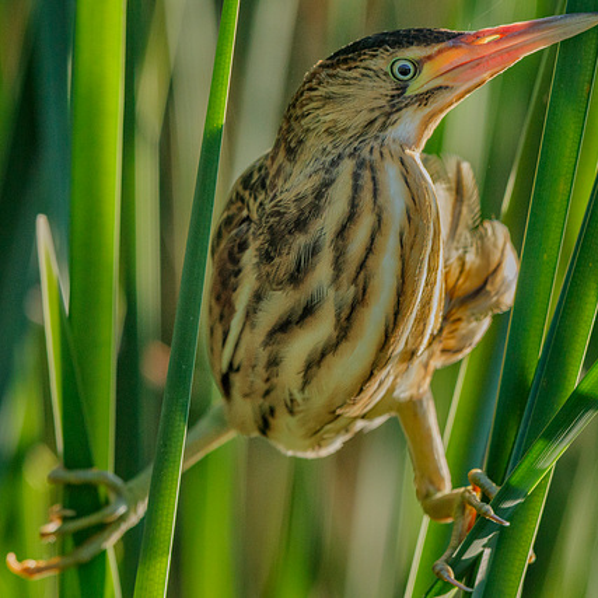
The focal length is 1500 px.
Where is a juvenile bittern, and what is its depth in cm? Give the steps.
Position in the image: (350, 270)
Edge pixels: (44, 573), (476, 31)
Size in pixels = sqrt((476 - 44)^2 + (573 - 31)^2) = 693 px
Actual size: about 21.0 cm
Distance = focal length * actual size / size in pixels = 1500 * 21.0 / 693 = 45.5 cm
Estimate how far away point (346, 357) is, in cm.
46.1
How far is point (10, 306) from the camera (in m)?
0.562
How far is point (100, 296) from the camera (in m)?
0.435
